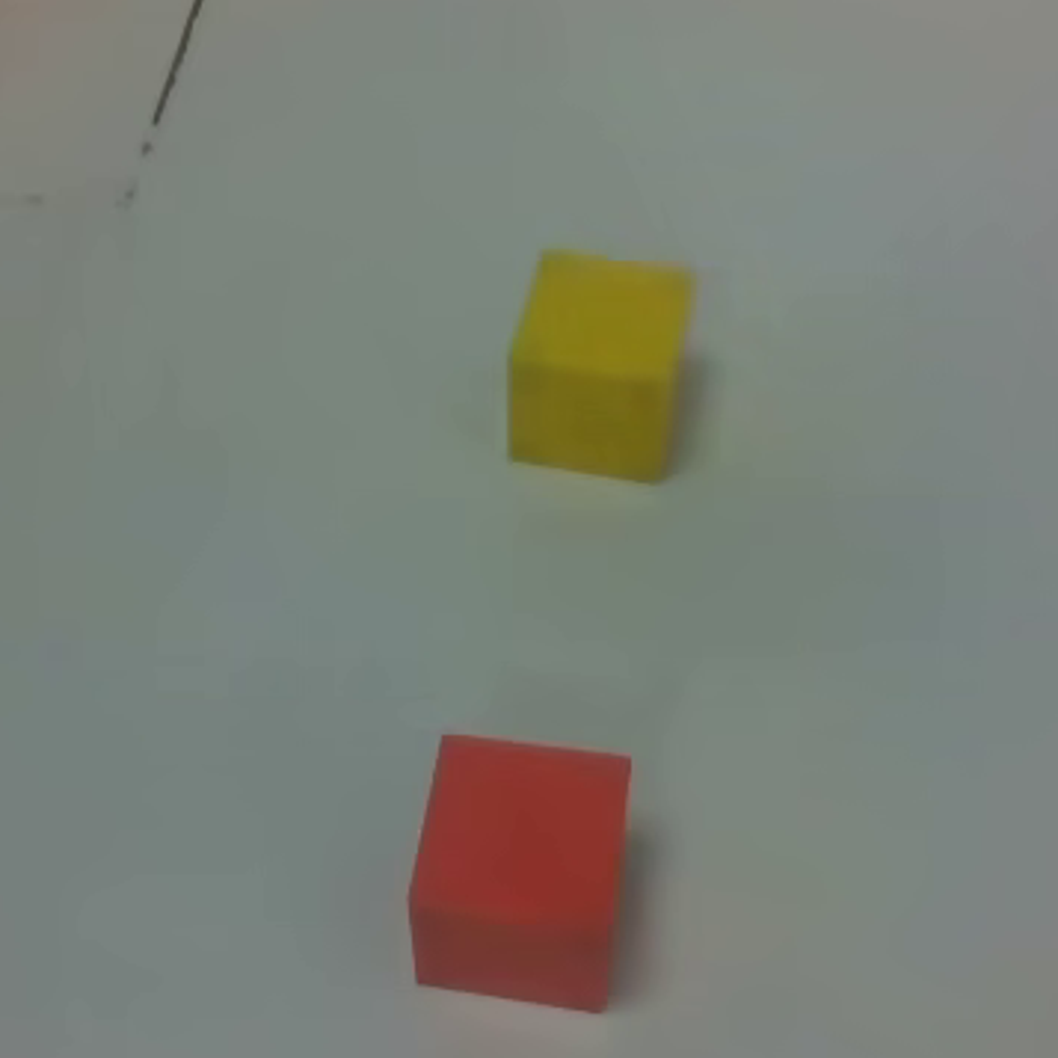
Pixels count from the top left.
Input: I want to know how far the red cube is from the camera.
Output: The camera sees the red cube at a depth of 0.357 m.
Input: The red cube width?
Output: The breadth of the red cube is about 0.041 m.
